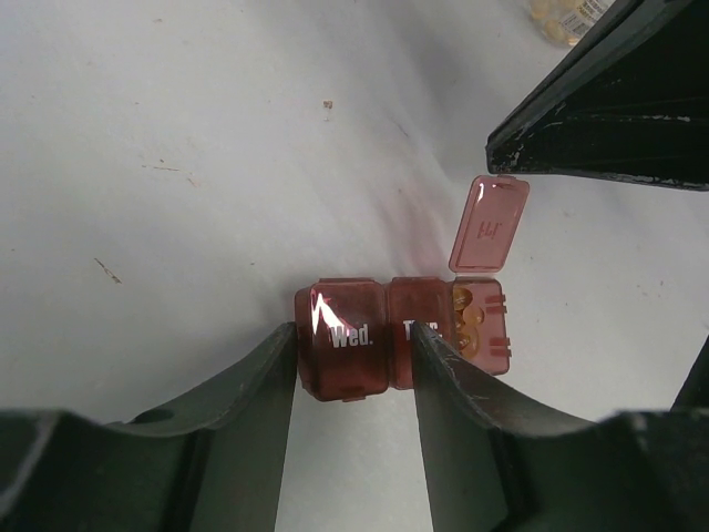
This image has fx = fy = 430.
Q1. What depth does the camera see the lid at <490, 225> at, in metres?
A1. I'd say 0.164 m.

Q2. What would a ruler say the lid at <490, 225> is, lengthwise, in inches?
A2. 1.5 in.

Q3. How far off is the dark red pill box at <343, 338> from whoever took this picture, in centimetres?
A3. Maybe 14.1 cm.

